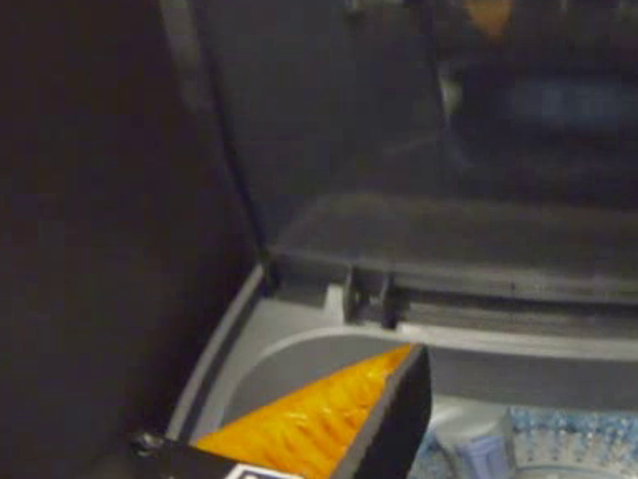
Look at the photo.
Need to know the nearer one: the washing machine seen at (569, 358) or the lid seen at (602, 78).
The lid
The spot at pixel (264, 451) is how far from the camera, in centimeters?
Around 10.3 cm
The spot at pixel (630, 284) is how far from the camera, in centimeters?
Around 23.0 cm
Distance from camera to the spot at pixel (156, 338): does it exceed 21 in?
No
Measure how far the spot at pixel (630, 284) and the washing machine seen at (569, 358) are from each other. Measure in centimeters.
Around 5.2 cm
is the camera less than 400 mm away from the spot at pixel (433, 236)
Yes
